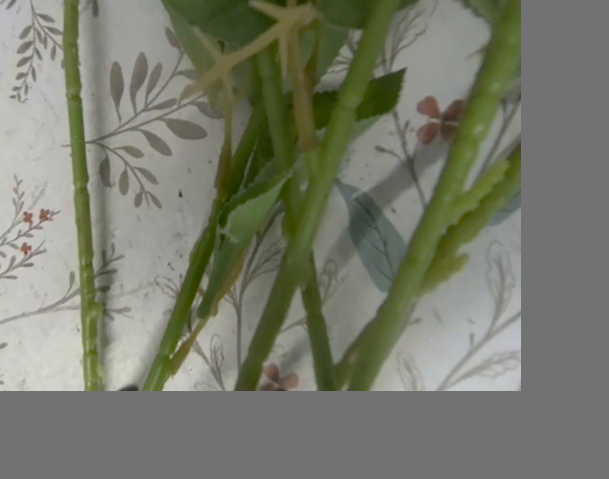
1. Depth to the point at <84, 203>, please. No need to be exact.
138 millimetres
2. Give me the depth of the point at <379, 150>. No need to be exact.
131 millimetres
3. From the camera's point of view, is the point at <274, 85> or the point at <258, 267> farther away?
The point at <258, 267>
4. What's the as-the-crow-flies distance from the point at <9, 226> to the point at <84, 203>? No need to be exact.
31 millimetres
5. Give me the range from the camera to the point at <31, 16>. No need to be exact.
138 millimetres
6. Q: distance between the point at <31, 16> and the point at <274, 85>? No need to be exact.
98 millimetres
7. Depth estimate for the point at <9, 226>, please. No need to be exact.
143 millimetres
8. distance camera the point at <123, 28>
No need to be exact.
136 millimetres
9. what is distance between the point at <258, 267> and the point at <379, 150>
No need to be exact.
49 millimetres
